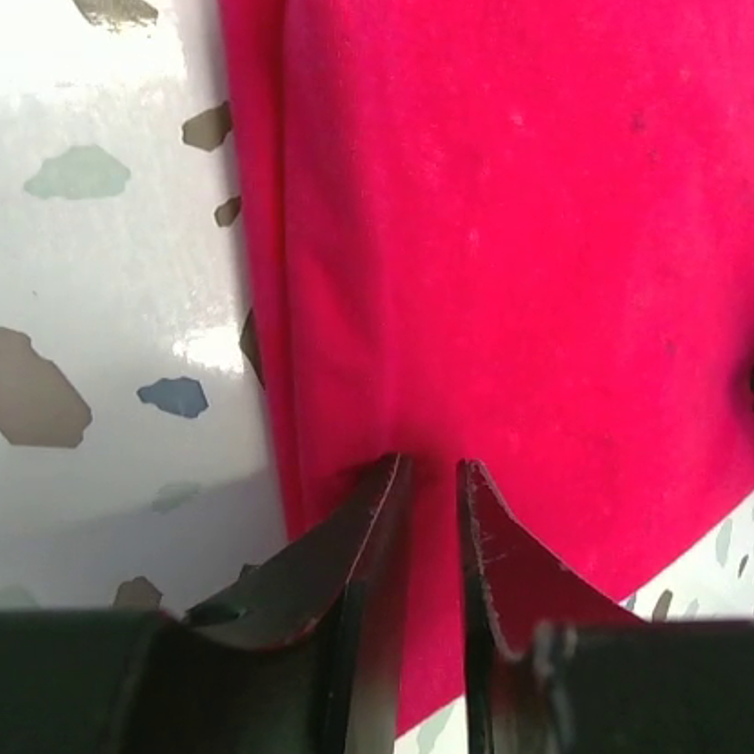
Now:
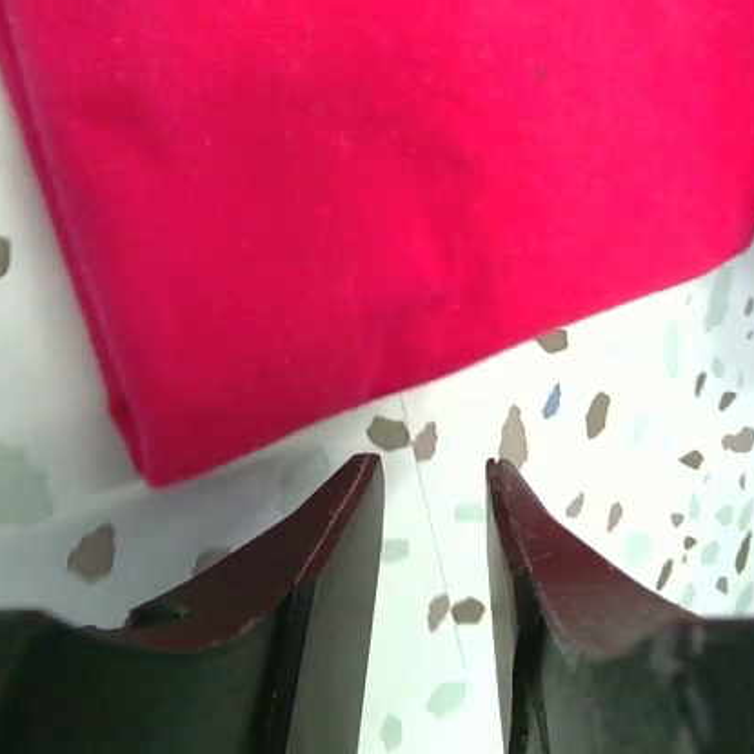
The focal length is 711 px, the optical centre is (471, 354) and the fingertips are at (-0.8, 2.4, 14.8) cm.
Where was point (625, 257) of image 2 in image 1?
[719, 489]
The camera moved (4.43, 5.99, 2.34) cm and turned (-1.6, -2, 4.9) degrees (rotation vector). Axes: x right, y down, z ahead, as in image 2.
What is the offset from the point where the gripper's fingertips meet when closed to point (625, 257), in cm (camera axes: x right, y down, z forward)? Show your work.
In image 1: (719, 489)
Lens distortion: small
Without the rotation = (719, 489) rotated by (1.6, 2, -4.9) degrees = (756, 447)
Shift in y = 447 − 257 = 190 px
Pixels from centre = 447 − 354 = 93 px
Depth = (focal length × move down − pixels from centre × move ahead) ÷ shift = (711 × 5.99 − 93 × 2.34) ÷ 190 = (4258.89 − 217.62) ÷ 190 = 4041.27 ÷ 190 = 21.3 cm
Right of the camera = (x − centre x) × depth ÷ focal length = (625 − 471) × 21.3 ÷ 711 = 4.6 cm
Down from the camera = (y − centre y) × depth ÷ focal length = (257 − 354) × 21.3 ÷ 711 = -2.9 cm
From the fingertips = (right, down, depth) − fingertips = (4.6, -2.9, 21.3) − (-0.8, 2.4, 14.8) = (5.4, -5.3, 6.5) cm
If I closed now, would that point be between the fingertips? no
